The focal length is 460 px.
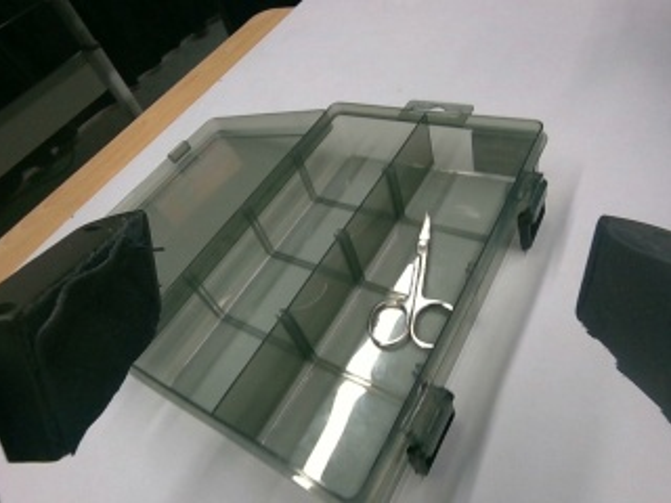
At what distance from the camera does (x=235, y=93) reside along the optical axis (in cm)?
43.5

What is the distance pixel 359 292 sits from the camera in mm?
238

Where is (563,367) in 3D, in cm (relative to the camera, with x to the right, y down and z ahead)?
(9.4, 4.8, 18.6)

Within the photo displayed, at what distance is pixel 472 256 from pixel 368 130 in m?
0.110

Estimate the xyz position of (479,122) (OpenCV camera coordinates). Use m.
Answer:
(0.078, -0.070, 0.246)

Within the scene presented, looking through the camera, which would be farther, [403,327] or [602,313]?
[403,327]

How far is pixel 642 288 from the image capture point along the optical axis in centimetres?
7.5

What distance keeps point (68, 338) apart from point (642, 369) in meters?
0.093

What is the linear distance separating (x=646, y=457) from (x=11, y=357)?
191 millimetres

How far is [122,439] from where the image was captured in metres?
0.220

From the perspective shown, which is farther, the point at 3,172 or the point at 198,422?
the point at 3,172

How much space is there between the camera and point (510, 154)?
0.248m

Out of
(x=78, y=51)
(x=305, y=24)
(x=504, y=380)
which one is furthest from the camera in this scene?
(x=78, y=51)

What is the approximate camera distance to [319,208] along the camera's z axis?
0.291 metres

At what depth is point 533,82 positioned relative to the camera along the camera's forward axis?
31.9 cm

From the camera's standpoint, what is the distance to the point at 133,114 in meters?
1.739

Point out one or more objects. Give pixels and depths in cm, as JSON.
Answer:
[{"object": "box", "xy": [237, 260], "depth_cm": 25.8}, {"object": "scissors", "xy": [412, 300], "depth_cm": 22.5}]

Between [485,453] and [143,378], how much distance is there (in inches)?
5.63
